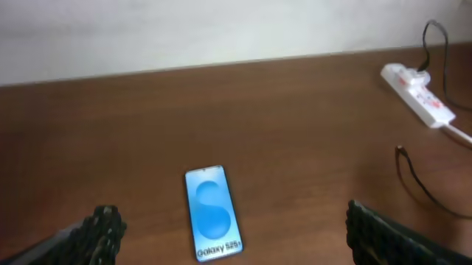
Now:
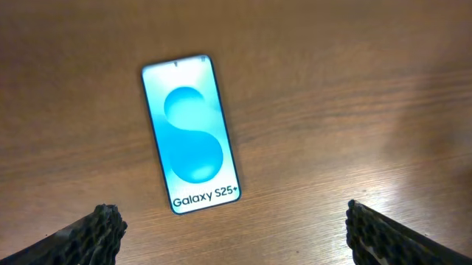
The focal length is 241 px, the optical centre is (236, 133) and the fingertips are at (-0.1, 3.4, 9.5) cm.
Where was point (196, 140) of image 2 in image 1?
[214, 211]
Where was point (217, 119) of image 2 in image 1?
[227, 199]
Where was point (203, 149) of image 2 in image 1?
[218, 217]
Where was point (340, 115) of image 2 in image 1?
[305, 197]
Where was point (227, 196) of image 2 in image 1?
[234, 248]
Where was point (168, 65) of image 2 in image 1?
[199, 171]
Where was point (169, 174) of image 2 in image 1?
[196, 232]
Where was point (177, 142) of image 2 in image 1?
[202, 212]
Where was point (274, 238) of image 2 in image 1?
out of view
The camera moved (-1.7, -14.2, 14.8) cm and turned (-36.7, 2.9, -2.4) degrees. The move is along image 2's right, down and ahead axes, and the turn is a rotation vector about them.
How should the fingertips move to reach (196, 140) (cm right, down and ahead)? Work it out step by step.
In image 1: (214, 211)
Lens distortion: small
With the camera's turn undone = (214, 211) rotated by (36.7, -2.9, 2.4) degrees = (201, 50)
Shift in y = 50 − 140 = -90 px
Pixels from centre = 50 − 133 = -83 px
Depth = (focal length × move down − pixels from centre × move ahead) / shift = (241 × (-14.2) − (-83) × 14.8) / (-90) = (-3422.2 − (-1228.4)) / (-90) = -2193.8 / (-90) = 24.4 cm
Right of the camera = (x − centre x) × depth / focal length = (196 − 236) × 24.4 / 241 = -4.0 cm
Down from the camera = (y − centre y) × depth / focal length = (140 − 133) × 24.4 / 241 = 0.7 cm
Offset = (right, down, depth) − fingertips = (-4.0, 0.7, 24.4) − (-0.1, 3.4, 9.5) = (-3.9, -2.7, 14.9) cm
If I closed now, would that point be between the fingertips? no
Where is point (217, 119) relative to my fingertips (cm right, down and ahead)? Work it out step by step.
In image 1: (227, 199)
Lens distortion: small
With the camera's turn undone = (227, 199) rotated by (36.7, -2.9, 2.4) degrees = (214, 38)
Shift in y = 38 − 119 = -81 px
Pixels from centre = 38 − 133 = -95 px
Depth = (focal length × move down − pixels from centre × move ahead) / shift = (241 × (-14.2) − (-95) × 14.8) / (-81) = (-3422.2 − (-1406)) / (-81) = -2016.2 / (-81) = 24.9 cm
Right of the camera = (x − centre x) × depth / focal length = (217 − 236) × 24.9 / 241 = -2.0 cm
Down from the camera = (y − centre y) × depth / focal length = (119 − 133) × 24.9 / 241 = -1.4 cm
Offset = (right, down, depth) − fingertips = (-2.0, -1.4, 24.9) − (-0.1, 3.4, 9.5) = (-1.9, -4.8, 15.4) cm
If I closed now, would that point be between the fingertips? no
